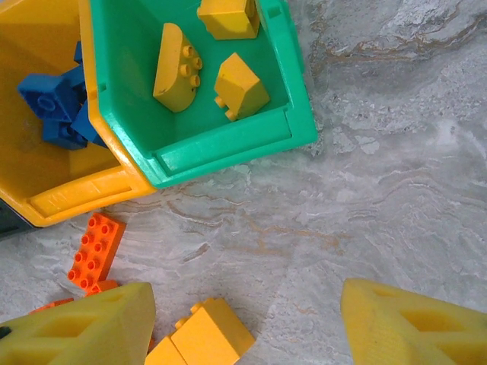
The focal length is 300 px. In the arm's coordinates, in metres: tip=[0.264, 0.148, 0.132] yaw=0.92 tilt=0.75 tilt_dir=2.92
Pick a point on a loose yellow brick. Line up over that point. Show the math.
Loose yellow brick: pixel (202, 334)
Going straight down, the gripper lands at: (310, 270)
Offset right in the image ≈ -0.064 m
Offset up in the image ≈ -0.036 m
Image right, in the arm's axes = (cos(yaw), sin(yaw)) = (cos(0.92), sin(0.92)) = (0.606, 0.796)
Image up, in the arm's axes = (-sin(yaw), cos(yaw)) = (-0.796, 0.606)
Move = offset right × image right + offset up × image up = -0.064 × (0.606, 0.796) + (-0.036) × (-0.796, 0.606) = (-0.010, -0.073) m
New position = tip + move = (0.264, 0.148) + (-0.010, -0.073) = (0.254, 0.075) m
Distance to move = √((-0.010)² + (-0.073)²) = 0.074 m
Lined up before moving (within 0.02 m)? 0.074 ≥ 0.02, so no
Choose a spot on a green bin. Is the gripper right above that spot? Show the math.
Green bin: pixel (228, 148)
Going straight down, the gripper lands at: (310, 270)
Offset right in the image ≈ -0.041 m
Offset up in the image ≈ 0.080 m
Image right, in the arm's axes = (cos(yaw), sin(yaw)) = (cos(0.92), sin(0.92)) = (0.606, 0.796)
Image up, in the arm's axes = (-sin(yaw), cos(yaw)) = (-0.796, 0.606)
Move = offset right × image right + offset up × image up = -0.041 × (0.606, 0.796) + 0.080 × (-0.796, 0.606) = (-0.089, 0.016) m
New position = tip + move = (0.264, 0.148) + (-0.089, 0.016) = (0.175, 0.164) m
Distance to move = √((-0.089)² + 0.016²) = 0.090 m
Lined up (within 0.02 m)? 0.090 ≥ 0.02, so no
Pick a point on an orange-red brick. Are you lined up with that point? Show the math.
Orange-red brick: pixel (95, 251)
Going straight down, the gripper lands at: (310, 270)
Offset right in the image ≈ -0.173 m
Offset up in the image ≈ 0.016 m
Image right, in the arm's axes = (cos(yaw), sin(yaw)) = (cos(0.92), sin(0.92)) = (0.606, 0.796)
Image up, in the arm's axes = (-sin(yaw), cos(yaw)) = (-0.796, 0.606)
Move = offset right × image right + offset up × image up = -0.173 × (0.606, 0.796) + 0.016 × (-0.796, 0.606) = (-0.118, -0.128) m
New position = tip + move = (0.264, 0.148) + (-0.118, -0.128) = (0.146, 0.020) m
Distance to move = √((-0.118)² + (-0.128)²) = 0.174 m
Lined up (within 0.02 m)? 0.174 ≥ 0.02, so no
